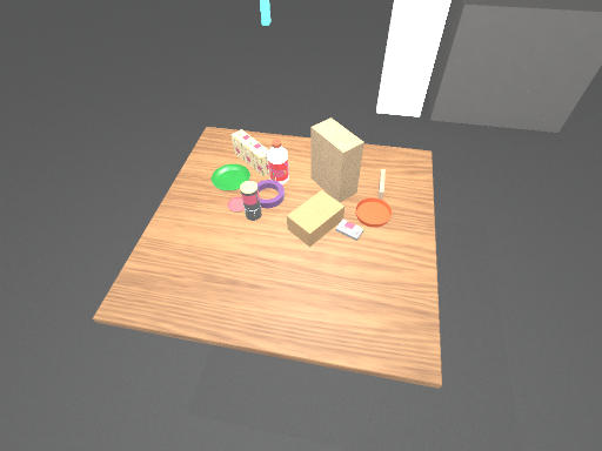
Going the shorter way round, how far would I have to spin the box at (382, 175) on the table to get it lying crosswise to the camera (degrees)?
79 deg.
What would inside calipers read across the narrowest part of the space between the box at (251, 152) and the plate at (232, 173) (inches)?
1 in.
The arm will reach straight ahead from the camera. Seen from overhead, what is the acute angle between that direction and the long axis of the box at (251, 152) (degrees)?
40 deg.
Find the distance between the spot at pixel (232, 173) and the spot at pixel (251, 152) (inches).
4 in.
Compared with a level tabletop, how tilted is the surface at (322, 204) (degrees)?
0 deg.
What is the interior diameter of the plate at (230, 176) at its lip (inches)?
5 in.
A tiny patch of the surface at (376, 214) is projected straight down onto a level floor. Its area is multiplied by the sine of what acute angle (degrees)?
90 deg.
